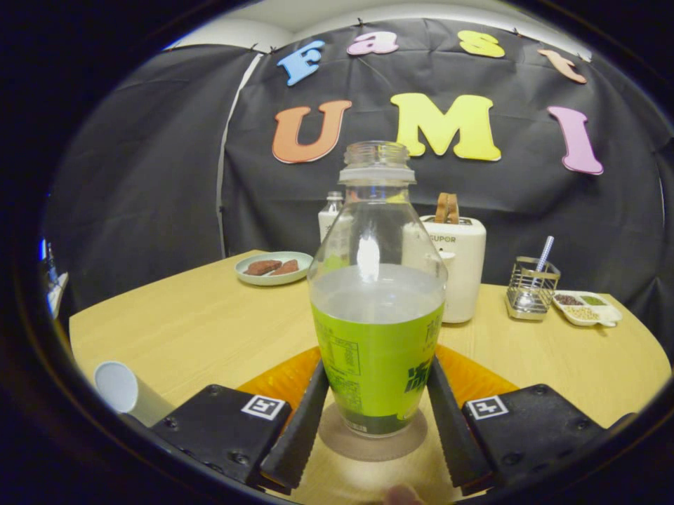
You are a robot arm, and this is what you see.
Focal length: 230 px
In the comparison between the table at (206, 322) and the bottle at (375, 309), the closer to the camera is the bottle.
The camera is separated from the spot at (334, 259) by 9.3 centimeters.
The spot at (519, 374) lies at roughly 16.0 centimeters from the camera.
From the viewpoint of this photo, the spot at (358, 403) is 9.8 centimeters away.
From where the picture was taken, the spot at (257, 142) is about 79.3 centimeters away.
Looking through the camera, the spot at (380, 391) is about 9.1 centimeters away.
